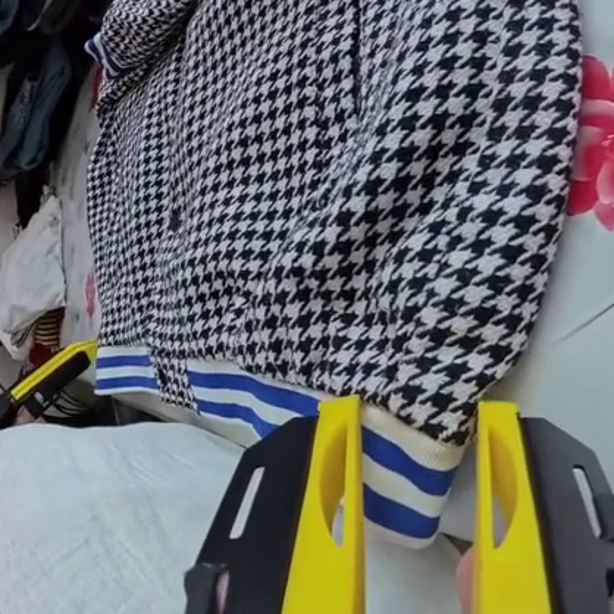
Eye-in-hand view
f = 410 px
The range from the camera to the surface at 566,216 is 14.2 centimeters.
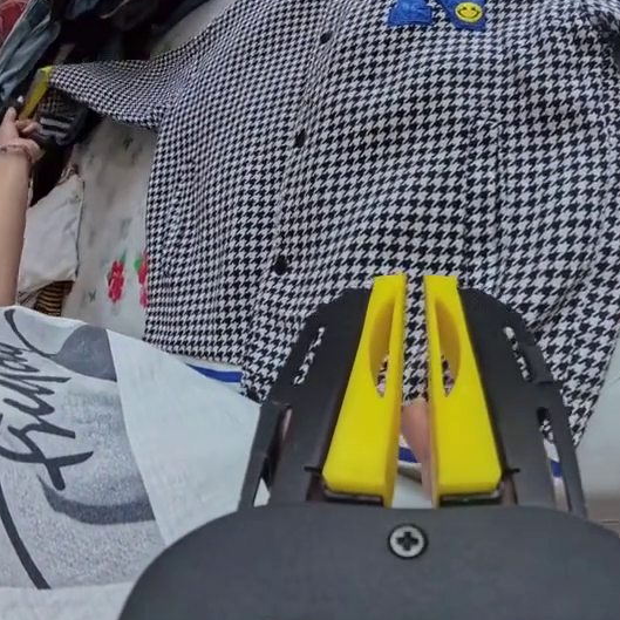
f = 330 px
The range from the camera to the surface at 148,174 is 56.5 centimeters.
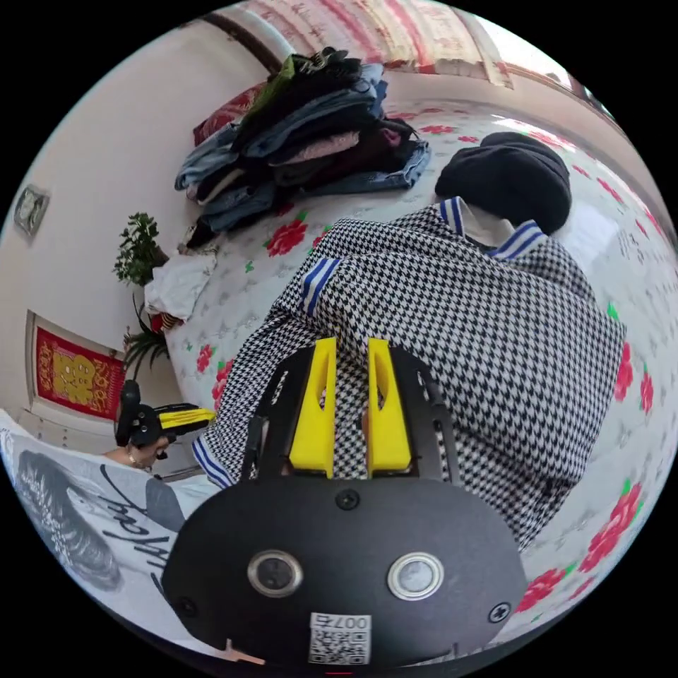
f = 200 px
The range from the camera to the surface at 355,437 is 23.6 centimeters.
